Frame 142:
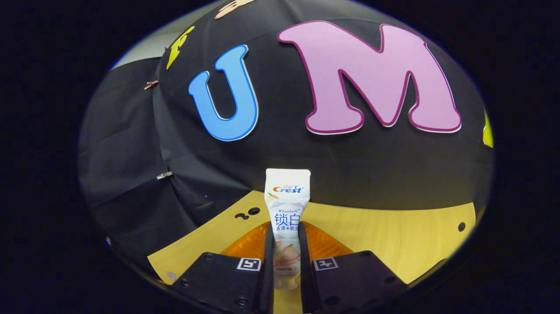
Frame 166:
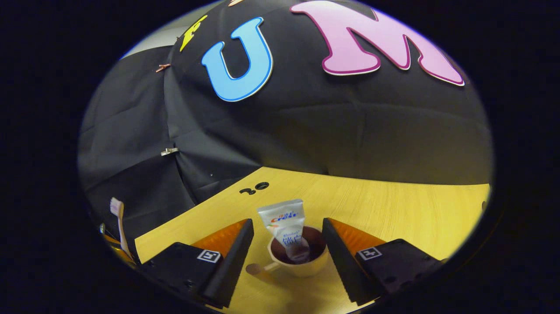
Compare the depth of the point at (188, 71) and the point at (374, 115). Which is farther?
the point at (188, 71)

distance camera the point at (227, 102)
18.1 inches

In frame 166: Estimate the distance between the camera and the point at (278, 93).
13.4 inches

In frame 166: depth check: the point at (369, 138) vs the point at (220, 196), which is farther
the point at (220, 196)

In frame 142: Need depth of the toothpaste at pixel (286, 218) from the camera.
4.9 inches

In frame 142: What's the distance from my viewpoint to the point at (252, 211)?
21.2 inches

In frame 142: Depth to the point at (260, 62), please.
9.9 inches

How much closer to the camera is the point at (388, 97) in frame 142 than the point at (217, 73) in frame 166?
7.1 inches

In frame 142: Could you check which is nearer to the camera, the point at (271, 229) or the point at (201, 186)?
the point at (271, 229)

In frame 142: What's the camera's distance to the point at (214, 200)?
28.3 inches

